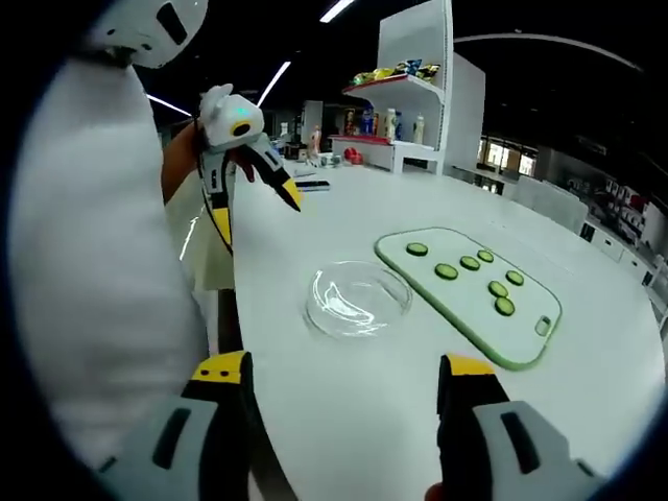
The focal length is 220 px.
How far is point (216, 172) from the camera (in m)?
0.227
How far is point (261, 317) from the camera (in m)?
0.198
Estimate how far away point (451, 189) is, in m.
0.807
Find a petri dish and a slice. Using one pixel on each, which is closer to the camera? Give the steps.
Petri dish: at (358, 297), depth ≈ 23.4 cm
Slice: at (444, 270), depth ≈ 26.7 cm
Compare the depths: 23.4 < 26.7
Answer: petri dish
